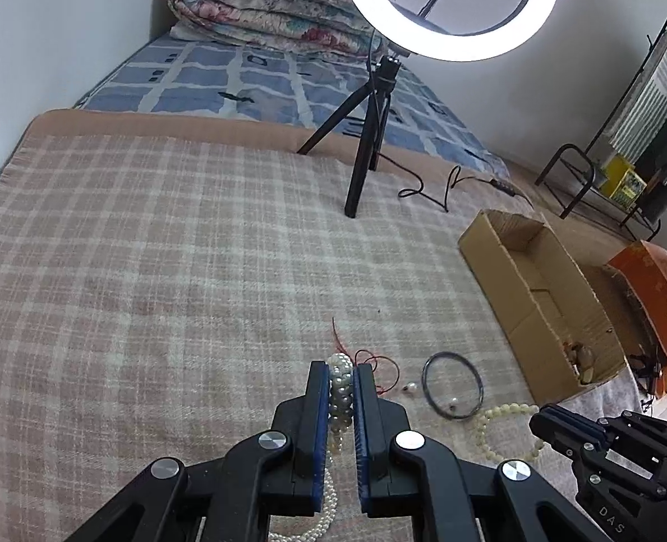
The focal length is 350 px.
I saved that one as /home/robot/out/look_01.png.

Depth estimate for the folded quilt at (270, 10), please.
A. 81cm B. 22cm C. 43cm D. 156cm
A
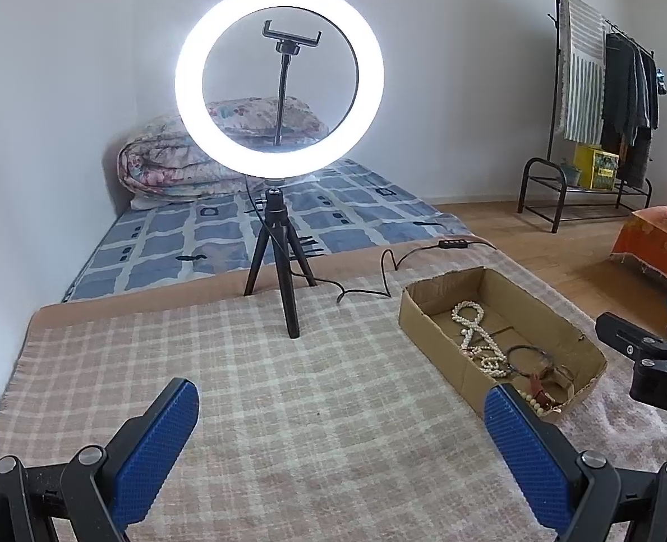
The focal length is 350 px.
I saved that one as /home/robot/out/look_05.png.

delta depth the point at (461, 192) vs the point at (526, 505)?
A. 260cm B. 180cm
B
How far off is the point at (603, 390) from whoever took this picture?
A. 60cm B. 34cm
B
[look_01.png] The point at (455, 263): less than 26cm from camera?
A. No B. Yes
A
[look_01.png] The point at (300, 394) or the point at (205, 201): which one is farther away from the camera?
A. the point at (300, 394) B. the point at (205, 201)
B
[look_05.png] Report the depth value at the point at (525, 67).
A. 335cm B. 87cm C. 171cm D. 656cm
C
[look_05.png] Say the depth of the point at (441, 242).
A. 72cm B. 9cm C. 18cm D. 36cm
A
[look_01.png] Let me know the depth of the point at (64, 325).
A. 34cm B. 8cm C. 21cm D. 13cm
C
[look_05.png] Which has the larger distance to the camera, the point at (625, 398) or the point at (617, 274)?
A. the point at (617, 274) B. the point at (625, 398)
A
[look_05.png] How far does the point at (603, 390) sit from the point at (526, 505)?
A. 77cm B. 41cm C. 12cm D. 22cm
D
